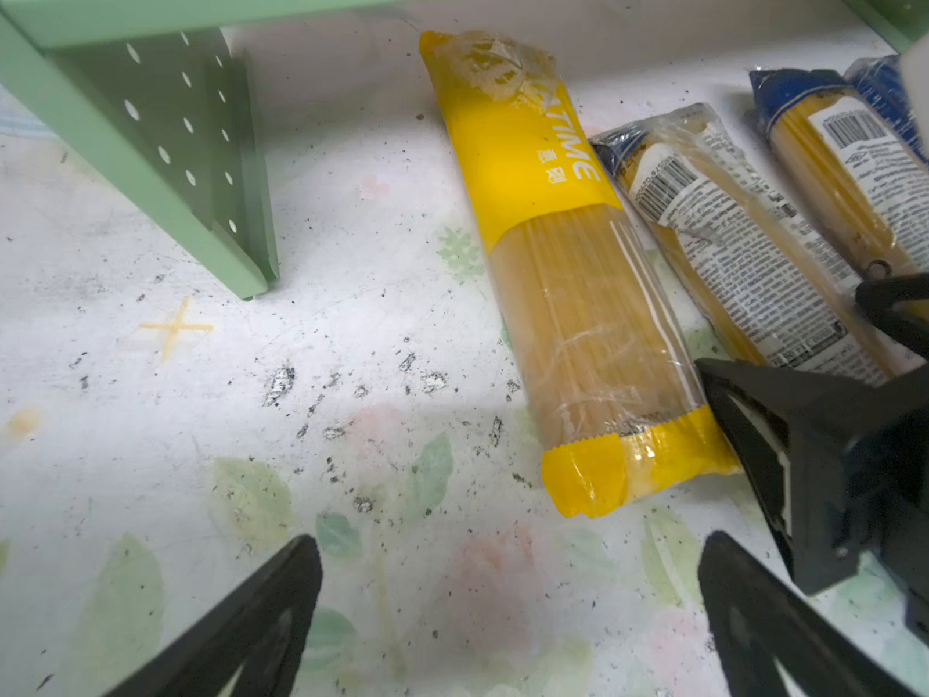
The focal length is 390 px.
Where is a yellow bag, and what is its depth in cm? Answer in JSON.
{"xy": [578, 289], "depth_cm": 17.5}
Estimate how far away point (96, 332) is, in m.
0.184
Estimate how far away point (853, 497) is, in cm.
9.6
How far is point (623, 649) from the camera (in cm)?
15.1
